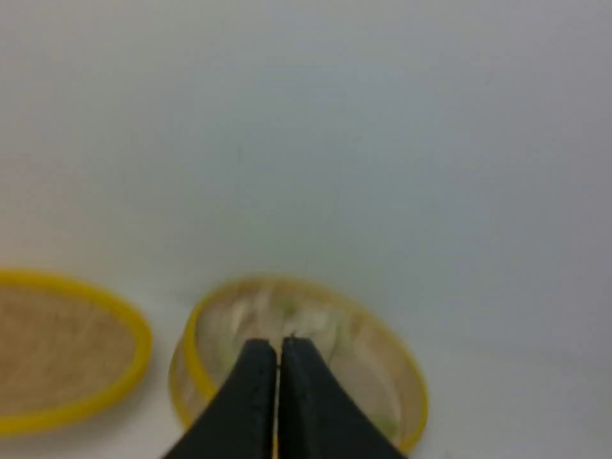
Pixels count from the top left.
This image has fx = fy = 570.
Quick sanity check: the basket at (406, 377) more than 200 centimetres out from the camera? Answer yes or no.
no
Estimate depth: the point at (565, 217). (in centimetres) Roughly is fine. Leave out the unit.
69
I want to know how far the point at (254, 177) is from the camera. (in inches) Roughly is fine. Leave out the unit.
23
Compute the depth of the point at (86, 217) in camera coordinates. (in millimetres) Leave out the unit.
582
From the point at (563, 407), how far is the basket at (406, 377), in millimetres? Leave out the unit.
304
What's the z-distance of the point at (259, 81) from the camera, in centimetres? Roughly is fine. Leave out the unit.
53
